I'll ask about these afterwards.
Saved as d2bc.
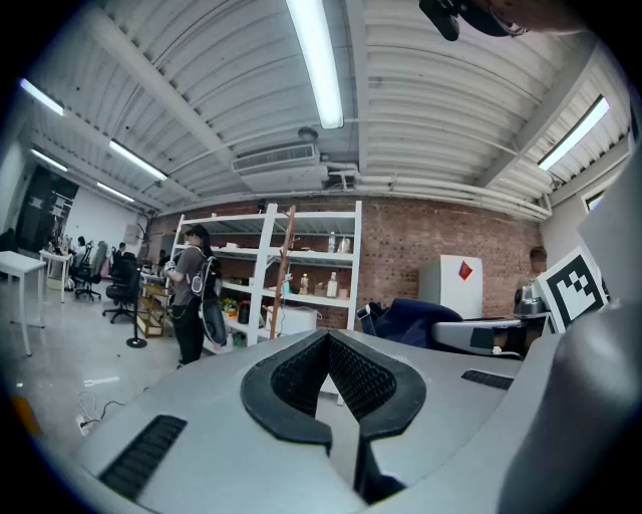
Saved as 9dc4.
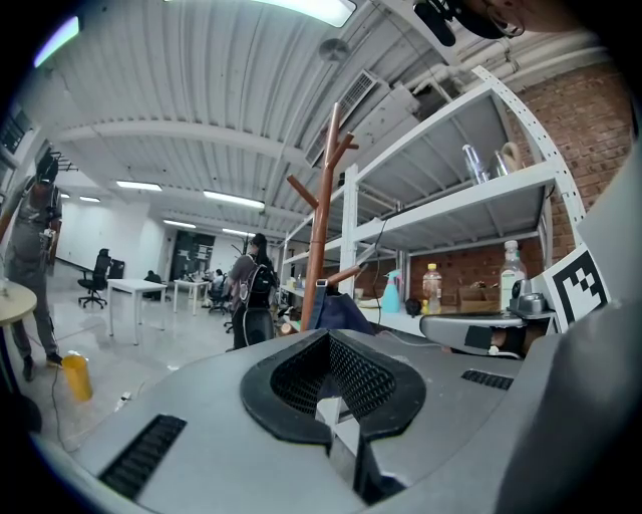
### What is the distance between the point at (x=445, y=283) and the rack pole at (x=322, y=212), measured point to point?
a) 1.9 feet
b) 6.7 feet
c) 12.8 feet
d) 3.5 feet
d) 3.5 feet

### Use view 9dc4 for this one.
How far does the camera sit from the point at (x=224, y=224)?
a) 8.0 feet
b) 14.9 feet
b) 14.9 feet

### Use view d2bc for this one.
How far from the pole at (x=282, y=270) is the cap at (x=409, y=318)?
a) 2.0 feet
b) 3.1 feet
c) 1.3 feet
b) 3.1 feet

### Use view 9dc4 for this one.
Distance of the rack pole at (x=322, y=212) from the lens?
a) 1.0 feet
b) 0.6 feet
a) 1.0 feet

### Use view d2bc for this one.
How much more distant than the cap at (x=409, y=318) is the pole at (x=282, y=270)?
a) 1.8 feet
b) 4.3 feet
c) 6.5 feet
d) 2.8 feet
d) 2.8 feet

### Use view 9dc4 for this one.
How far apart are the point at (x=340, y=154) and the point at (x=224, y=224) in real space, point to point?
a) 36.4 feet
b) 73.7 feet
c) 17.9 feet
c) 17.9 feet

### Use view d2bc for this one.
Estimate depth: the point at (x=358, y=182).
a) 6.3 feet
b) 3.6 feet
a) 6.3 feet

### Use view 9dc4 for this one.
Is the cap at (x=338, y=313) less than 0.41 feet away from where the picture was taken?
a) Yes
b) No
b) No

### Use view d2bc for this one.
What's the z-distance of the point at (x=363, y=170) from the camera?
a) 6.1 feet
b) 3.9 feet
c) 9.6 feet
a) 6.1 feet

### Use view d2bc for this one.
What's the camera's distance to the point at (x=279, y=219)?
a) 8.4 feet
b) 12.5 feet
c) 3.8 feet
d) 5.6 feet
d) 5.6 feet

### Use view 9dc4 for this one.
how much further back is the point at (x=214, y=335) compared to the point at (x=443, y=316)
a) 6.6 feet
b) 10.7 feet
a) 6.6 feet

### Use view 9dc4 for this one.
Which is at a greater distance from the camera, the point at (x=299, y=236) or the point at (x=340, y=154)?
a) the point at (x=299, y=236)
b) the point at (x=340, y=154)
a) the point at (x=299, y=236)

